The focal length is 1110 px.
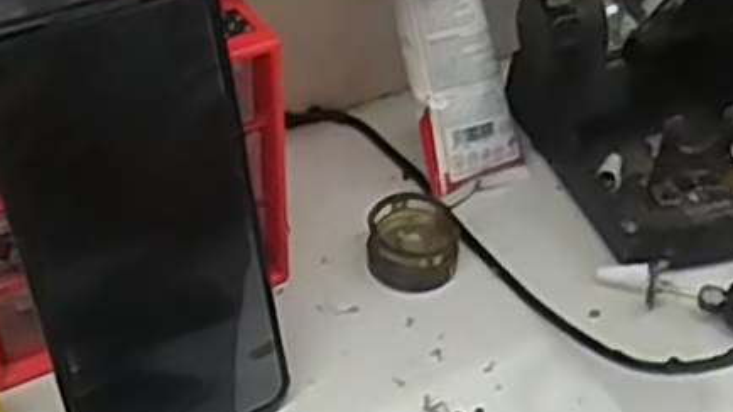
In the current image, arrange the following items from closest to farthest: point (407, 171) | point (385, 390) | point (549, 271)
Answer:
point (385, 390) → point (549, 271) → point (407, 171)

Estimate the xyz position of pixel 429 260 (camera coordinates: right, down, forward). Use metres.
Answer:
(0.026, 0.023, 0.460)

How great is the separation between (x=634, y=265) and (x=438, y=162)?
0.318 feet

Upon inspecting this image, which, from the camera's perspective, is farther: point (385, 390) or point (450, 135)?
point (450, 135)

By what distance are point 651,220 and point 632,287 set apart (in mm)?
31

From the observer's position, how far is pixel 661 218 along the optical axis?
472 mm

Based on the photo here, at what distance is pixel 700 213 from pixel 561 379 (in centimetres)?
10.1

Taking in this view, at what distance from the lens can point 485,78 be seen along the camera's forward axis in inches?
19.37

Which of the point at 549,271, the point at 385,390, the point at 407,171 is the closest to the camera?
the point at 385,390

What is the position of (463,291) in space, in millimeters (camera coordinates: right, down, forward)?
(41, 36, 467)

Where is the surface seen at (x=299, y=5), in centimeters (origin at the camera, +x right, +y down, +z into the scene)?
(-3.3, -9.8, 54.5)

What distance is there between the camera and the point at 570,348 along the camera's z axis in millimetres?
439

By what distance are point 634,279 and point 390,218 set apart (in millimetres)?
106

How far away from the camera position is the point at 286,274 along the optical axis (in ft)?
1.536

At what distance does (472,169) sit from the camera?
0.497m

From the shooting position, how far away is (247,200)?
1.240ft

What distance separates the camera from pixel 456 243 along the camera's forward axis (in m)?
0.481

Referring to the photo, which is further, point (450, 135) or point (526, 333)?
point (450, 135)

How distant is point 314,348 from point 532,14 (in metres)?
0.171

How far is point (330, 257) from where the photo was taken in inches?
18.95

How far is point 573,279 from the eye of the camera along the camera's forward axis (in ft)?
1.561

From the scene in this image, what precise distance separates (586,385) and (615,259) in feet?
0.228
